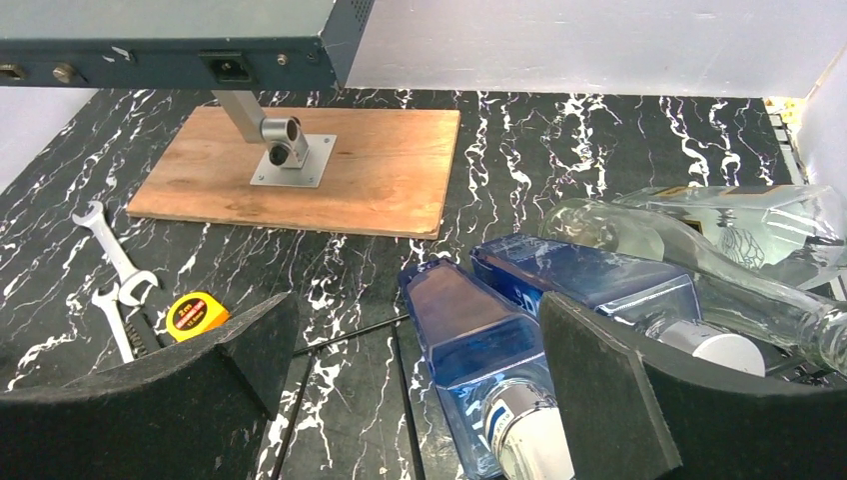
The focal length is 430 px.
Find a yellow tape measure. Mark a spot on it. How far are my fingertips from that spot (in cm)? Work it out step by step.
Where the fingertips would meet: pixel (401, 296), depth: about 14.9 cm
Yellow tape measure: pixel (198, 314), depth: about 47.7 cm
Ahead = object depth - fingertip depth = 47.7 - 14.9 = 32.8 cm
Right of the fingertips: about -24.3 cm
Down from the fingertips: about 6.0 cm
Total distance = sqrt(ahead^2 + right^2 + down^2) = sqrt(32.8^2 + (-24.3)^2 + 6.0^2) = 41.3 cm
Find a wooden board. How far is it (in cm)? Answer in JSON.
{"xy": [378, 197], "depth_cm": 55.4}
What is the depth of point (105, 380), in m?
0.075
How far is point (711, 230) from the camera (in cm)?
33.2
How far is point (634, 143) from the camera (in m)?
0.572
